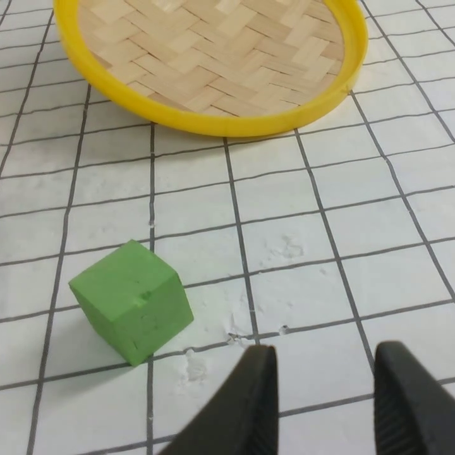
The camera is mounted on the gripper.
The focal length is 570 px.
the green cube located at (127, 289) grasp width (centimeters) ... 4.6
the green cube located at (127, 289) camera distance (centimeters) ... 24.4
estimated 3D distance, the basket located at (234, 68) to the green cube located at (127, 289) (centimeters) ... 22.7
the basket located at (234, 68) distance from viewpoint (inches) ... 16.4
